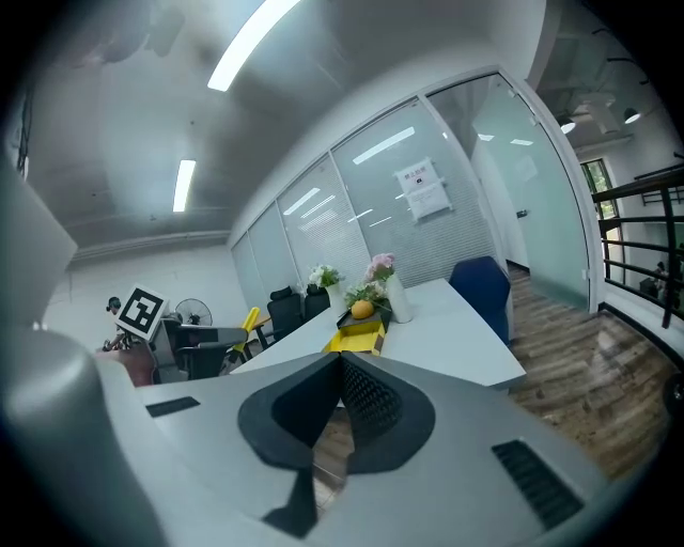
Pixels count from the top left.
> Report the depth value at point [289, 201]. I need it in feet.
7.0
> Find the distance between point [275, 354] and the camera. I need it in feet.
2.4
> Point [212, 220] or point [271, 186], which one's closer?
point [271, 186]
